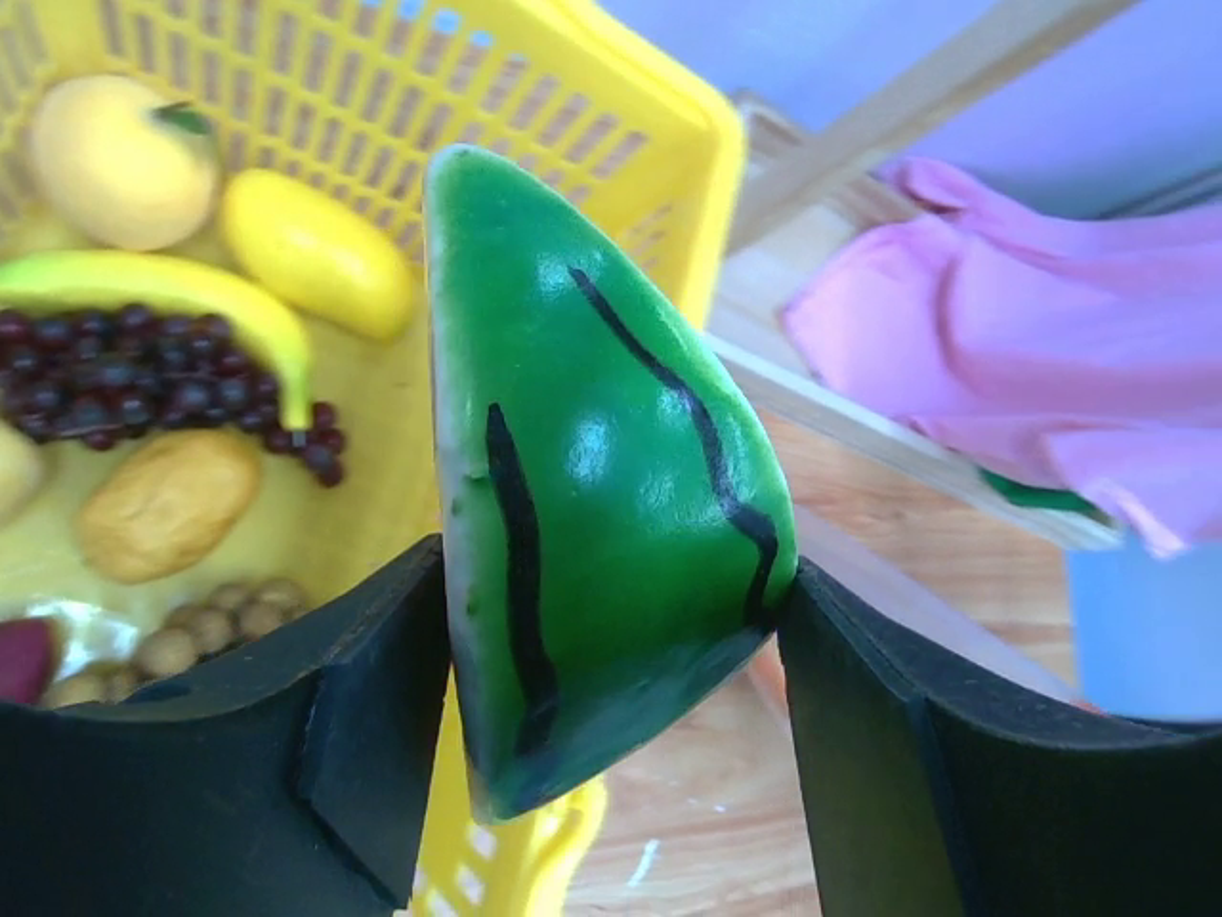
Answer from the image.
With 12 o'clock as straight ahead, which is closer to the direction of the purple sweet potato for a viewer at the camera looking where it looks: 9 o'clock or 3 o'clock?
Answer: 9 o'clock
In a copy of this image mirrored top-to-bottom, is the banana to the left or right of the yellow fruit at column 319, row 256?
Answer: left
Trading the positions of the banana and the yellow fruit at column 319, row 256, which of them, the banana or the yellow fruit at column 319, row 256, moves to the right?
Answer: the banana
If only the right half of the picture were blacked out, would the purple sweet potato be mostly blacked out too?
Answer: no
